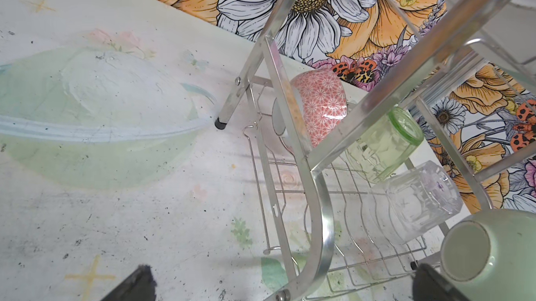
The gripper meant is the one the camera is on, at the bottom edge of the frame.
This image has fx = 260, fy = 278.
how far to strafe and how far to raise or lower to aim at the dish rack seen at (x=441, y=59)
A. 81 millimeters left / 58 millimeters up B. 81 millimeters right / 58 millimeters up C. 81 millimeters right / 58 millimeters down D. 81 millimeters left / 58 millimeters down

B.

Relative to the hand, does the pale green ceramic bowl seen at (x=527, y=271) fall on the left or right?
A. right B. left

A.

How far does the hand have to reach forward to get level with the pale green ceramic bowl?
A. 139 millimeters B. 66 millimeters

B.

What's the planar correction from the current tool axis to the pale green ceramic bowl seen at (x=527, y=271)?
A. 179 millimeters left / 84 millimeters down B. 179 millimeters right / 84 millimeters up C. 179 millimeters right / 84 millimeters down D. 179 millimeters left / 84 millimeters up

C.

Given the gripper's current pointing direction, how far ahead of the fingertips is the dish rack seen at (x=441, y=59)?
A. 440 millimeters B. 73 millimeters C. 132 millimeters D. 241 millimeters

B.

